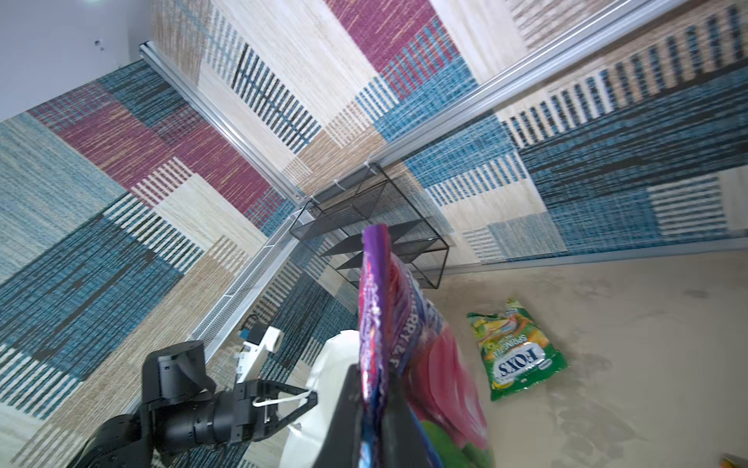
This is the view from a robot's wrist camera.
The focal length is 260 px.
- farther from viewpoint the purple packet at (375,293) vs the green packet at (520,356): green packet
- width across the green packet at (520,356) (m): 0.118
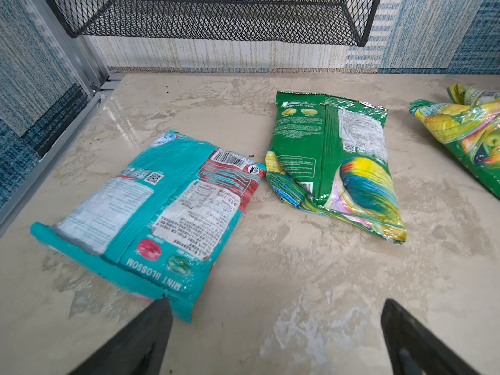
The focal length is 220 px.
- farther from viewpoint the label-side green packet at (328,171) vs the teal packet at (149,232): label-side green packet
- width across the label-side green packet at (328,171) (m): 0.119
